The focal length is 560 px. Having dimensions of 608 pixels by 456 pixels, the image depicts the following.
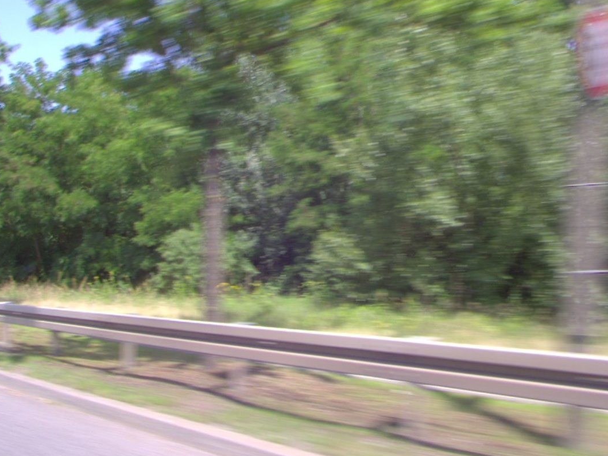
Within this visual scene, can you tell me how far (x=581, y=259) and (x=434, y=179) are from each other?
22.5 feet

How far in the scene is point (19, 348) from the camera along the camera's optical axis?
9.00 metres

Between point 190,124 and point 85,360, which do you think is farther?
point 85,360

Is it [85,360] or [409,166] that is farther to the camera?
[409,166]

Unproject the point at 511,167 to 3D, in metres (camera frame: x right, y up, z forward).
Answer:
(3.60, 0.99, 9.97)

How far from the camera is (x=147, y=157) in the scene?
20971 mm

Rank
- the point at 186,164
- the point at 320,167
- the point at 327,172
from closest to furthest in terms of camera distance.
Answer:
the point at 186,164
the point at 327,172
the point at 320,167

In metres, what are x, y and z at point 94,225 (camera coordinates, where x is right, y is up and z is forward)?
(-8.93, 0.07, 23.80)

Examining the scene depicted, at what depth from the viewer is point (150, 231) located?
19786 mm

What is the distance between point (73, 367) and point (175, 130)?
332cm

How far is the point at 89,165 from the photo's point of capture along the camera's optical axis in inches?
835

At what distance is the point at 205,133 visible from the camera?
6.51m

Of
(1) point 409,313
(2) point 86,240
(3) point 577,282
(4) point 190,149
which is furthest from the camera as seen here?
(2) point 86,240

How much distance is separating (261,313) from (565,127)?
23.6ft

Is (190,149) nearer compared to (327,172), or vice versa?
(190,149)

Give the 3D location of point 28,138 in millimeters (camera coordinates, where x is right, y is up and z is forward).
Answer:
(-11049, 3441, 22563)

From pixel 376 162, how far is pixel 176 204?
1033 cm

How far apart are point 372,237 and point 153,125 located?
672 centimetres

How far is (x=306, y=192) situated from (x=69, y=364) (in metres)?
11.1

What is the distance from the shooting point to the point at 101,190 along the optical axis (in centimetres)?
2160

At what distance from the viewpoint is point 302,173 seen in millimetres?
17644

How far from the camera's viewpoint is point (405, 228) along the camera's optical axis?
1375 cm

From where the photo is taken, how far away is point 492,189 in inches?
497
